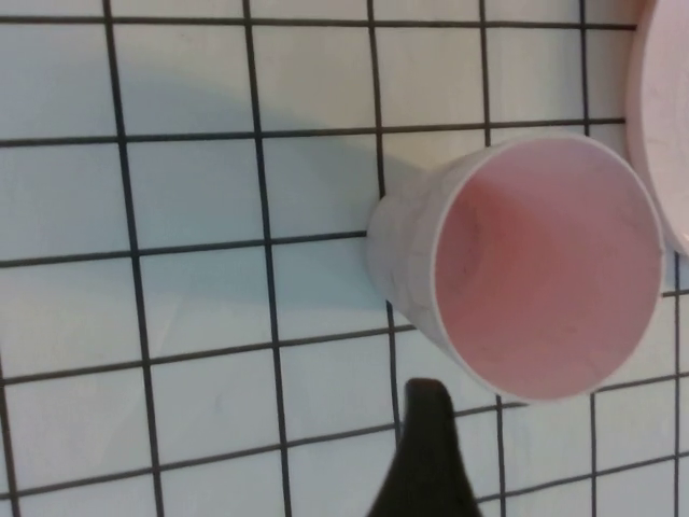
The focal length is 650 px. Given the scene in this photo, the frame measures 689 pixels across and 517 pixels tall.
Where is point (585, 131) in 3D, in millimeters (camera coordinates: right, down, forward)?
(104, -58, 289)

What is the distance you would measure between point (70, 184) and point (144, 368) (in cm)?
7.1

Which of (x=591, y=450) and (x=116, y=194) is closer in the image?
(x=116, y=194)

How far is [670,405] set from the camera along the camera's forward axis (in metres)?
0.314

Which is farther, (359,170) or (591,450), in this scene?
(591,450)

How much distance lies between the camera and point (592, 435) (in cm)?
30.2

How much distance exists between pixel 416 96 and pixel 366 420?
0.440 feet

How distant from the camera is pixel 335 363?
264 millimetres

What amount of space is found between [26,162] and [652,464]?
0.299m

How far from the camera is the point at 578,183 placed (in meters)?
0.207

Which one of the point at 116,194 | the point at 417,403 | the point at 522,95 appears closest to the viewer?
the point at 417,403

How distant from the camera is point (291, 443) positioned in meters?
0.259

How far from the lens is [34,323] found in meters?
0.234

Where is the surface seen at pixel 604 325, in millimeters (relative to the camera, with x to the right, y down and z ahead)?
(80, 19, 204)

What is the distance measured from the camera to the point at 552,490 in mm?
298

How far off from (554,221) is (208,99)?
0.438 ft

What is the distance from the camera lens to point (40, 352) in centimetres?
23.6

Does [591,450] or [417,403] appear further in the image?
[591,450]

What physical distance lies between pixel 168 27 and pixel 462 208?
5.17 inches

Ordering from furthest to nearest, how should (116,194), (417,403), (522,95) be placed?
(522,95) → (116,194) → (417,403)

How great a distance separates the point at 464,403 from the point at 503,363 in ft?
0.250

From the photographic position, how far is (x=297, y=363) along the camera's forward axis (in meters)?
0.261

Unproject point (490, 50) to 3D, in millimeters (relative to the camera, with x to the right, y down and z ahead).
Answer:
(60, -90, 275)
